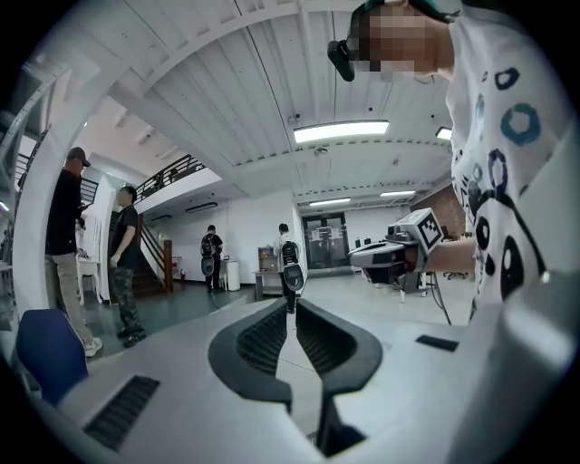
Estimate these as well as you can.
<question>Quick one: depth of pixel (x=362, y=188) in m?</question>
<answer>Close to 3.88 metres.</answer>
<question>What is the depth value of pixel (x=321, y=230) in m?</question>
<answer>Around 4.94 metres.</answer>
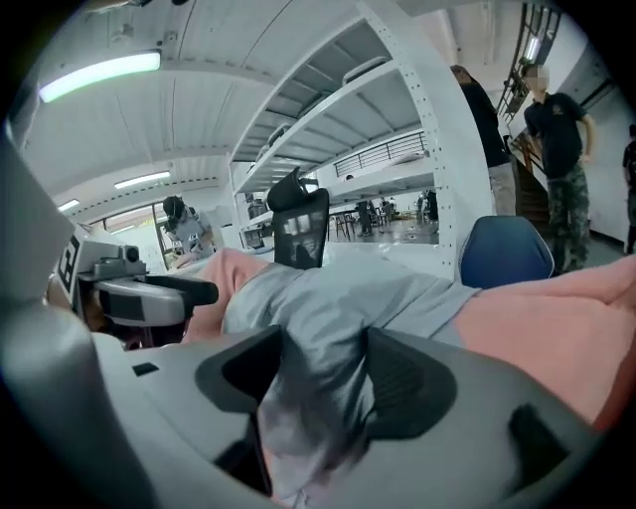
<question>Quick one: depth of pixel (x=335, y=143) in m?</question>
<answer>Close to 0.96 metres.</answer>
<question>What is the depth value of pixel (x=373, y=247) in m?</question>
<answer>Around 1.11 metres.</answer>
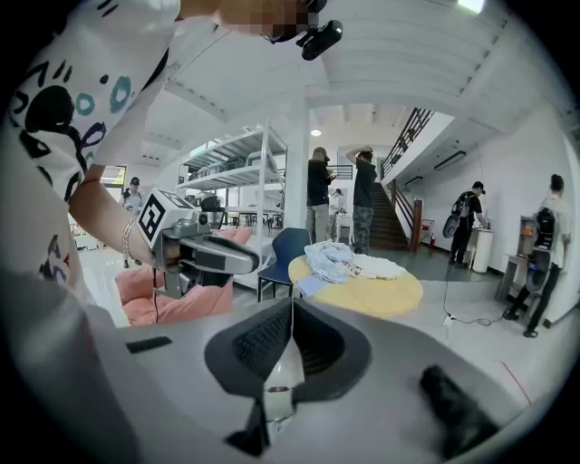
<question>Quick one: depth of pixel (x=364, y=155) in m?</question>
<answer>Close to 1.45 metres.</answer>
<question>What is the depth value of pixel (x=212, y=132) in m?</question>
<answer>Around 2.41 metres.</answer>
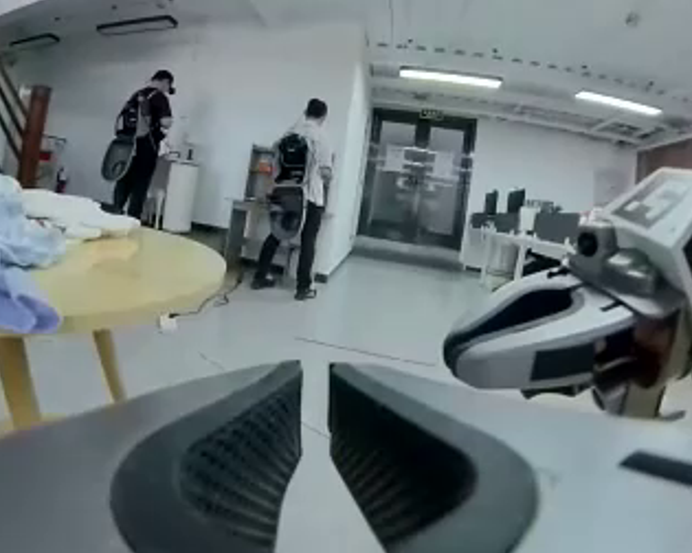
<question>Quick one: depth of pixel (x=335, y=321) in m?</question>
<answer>Close to 2.40 metres.</answer>
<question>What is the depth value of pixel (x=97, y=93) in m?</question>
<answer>Around 3.23 metres.</answer>
